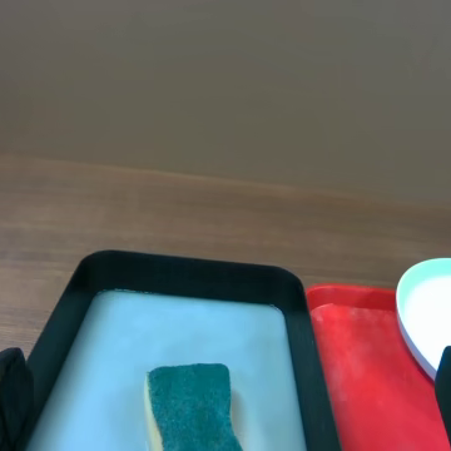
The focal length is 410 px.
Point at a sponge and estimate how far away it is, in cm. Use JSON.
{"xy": [188, 390], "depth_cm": 25.2}
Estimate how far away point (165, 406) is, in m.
0.242
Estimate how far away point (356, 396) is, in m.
0.299
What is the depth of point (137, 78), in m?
0.541
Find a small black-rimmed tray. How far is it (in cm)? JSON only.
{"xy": [154, 311], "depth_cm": 34.7}
